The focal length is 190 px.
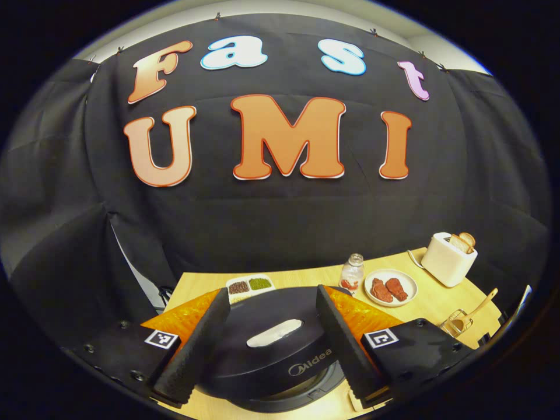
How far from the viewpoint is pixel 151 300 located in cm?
72.5

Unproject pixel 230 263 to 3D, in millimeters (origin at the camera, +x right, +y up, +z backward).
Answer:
(-199, -247, -703)

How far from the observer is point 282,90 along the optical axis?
0.471 m

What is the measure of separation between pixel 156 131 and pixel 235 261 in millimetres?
628

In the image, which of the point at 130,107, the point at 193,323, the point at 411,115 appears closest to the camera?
the point at 193,323

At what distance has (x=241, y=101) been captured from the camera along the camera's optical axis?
468 mm

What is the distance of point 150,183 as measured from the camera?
55.8 cm

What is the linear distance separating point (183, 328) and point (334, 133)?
63.1 centimetres

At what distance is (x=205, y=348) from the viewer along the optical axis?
74mm

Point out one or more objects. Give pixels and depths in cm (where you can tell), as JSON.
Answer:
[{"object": "white toaster", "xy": [447, 259]}, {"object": "small jar", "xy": [351, 273], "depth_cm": 43.6}, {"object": "black rice cooker", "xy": [269, 343]}]

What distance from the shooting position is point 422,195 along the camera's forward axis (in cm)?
66.5

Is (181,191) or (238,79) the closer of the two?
(238,79)

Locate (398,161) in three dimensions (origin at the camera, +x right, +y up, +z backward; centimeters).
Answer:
(46.2, 21.5, -59.9)

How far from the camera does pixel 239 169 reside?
55.5cm

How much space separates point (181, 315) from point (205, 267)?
0.711 metres

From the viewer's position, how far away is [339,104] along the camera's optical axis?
1.646 feet

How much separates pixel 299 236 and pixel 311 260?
14.3 cm

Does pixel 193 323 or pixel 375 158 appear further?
pixel 375 158
